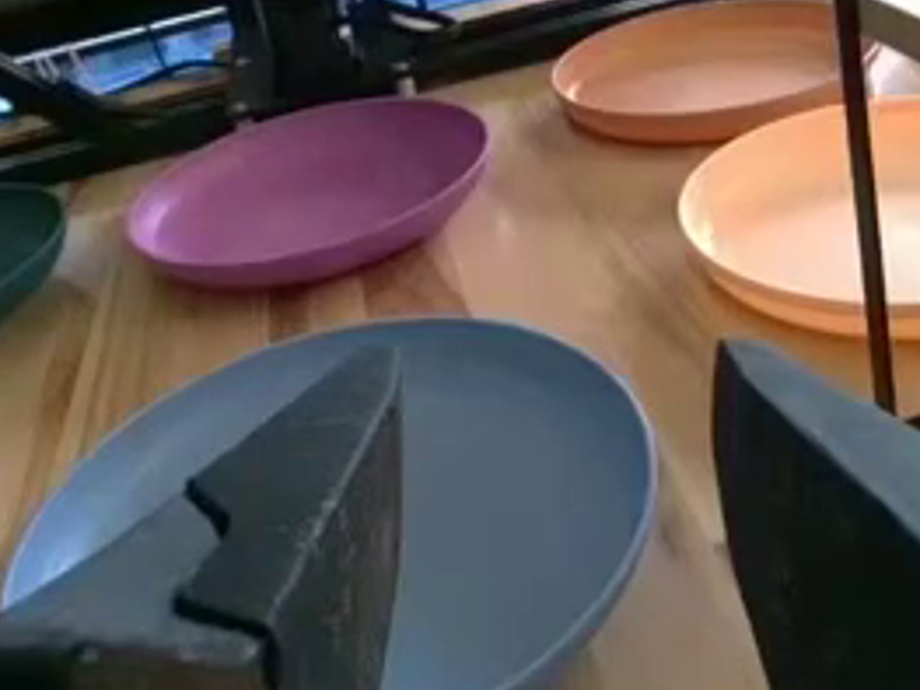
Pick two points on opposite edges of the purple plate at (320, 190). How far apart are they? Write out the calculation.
Real span ≈ 18.8 cm
Edge pixels: (129, 241), (489, 151)
Span in pixels = √((489 - 129)² + (241 - 151)²) = 371 px
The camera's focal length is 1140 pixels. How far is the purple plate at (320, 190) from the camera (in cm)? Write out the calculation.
Distance from the camera = focal length · real span / span in pixels = 1140 · 18.8 / 371 = 57.8 cm
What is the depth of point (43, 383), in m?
0.505
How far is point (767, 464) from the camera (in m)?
0.089
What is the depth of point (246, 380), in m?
0.422
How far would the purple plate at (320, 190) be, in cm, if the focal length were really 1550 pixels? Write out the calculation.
Distance from the camera = focal length · real span / span in pixels = 1550 · 18.8 / 371 = 78.5 cm
